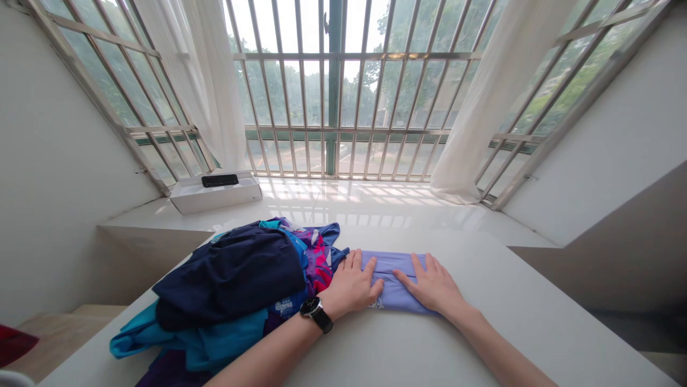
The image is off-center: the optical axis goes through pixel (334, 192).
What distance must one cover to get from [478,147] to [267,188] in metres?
1.353

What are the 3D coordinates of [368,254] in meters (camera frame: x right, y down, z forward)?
(0.091, 0.217, 0.439)

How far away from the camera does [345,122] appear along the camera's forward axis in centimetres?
98.7

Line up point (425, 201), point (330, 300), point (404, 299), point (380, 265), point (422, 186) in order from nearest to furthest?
point (330, 300) → point (404, 299) → point (380, 265) → point (425, 201) → point (422, 186)

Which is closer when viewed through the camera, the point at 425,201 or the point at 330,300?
the point at 330,300

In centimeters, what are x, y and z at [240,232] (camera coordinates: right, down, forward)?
(-22.2, 12.4, 39.1)

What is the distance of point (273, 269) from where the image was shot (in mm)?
321

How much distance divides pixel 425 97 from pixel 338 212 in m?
1.170

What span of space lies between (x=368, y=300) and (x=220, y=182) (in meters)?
0.988

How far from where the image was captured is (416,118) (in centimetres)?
93.0

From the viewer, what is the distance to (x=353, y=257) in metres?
0.421

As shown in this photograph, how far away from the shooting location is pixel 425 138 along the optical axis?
102.7cm

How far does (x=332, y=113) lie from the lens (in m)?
0.991

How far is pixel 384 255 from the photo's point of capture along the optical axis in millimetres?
440

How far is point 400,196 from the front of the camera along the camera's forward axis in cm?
96.3

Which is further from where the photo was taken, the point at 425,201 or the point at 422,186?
the point at 422,186

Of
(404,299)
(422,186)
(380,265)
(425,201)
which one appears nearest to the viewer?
(404,299)

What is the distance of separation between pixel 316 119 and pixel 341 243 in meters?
1.512

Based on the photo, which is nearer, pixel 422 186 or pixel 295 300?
pixel 295 300

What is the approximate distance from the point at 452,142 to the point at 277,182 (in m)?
1.156

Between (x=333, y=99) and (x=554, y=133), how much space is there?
96.5 centimetres

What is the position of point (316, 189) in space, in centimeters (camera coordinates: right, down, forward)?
(-14.1, -3.1, 128.1)

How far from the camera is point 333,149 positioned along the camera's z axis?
3.733 ft
